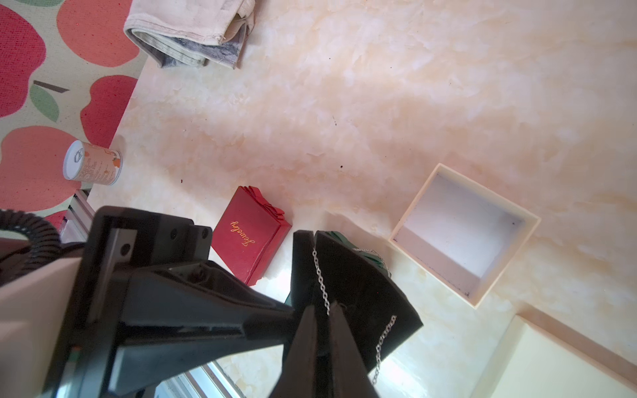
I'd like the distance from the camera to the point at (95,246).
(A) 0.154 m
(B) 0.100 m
B
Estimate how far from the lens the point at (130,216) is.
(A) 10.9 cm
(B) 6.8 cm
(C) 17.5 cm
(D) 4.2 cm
A
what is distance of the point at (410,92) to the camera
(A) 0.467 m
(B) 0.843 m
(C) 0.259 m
C
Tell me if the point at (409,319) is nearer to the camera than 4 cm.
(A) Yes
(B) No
B
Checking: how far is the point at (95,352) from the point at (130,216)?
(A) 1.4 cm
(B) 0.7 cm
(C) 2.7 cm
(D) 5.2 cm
D
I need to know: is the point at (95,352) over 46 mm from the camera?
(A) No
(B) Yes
B
